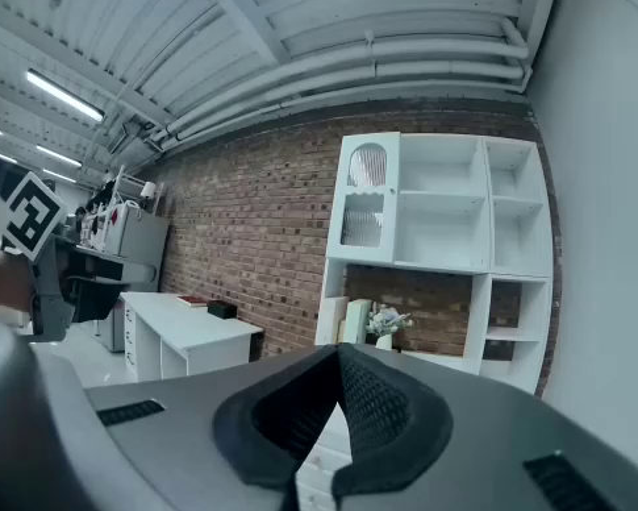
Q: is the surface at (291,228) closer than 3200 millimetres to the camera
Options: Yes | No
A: Yes
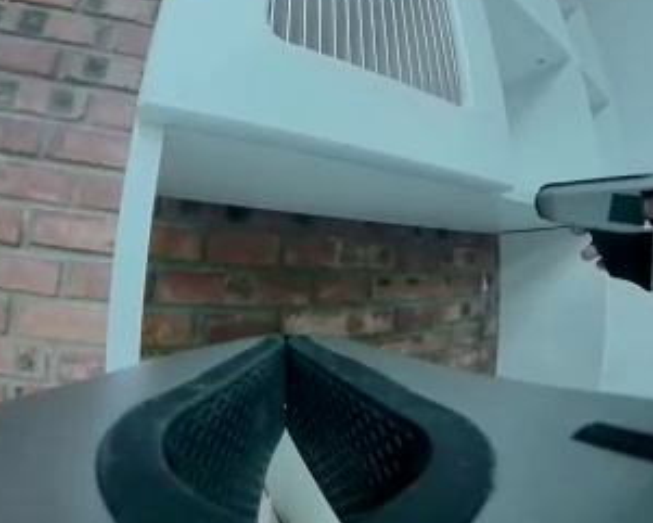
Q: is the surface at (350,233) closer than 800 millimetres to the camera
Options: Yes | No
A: Yes
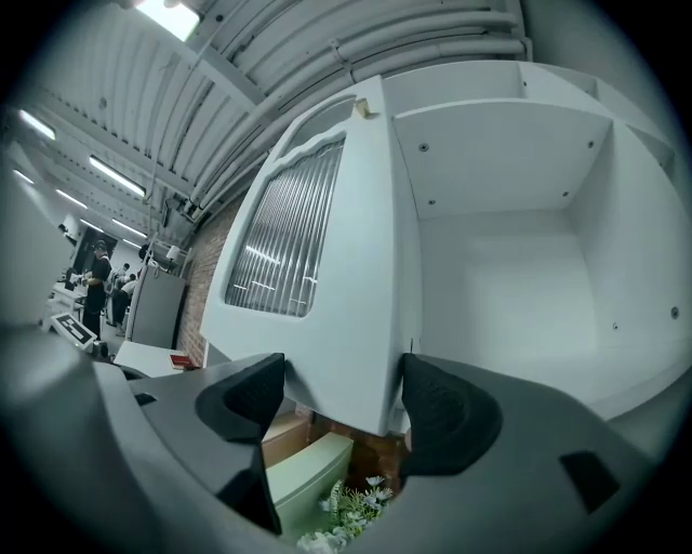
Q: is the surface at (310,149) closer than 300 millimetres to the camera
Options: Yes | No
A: Yes
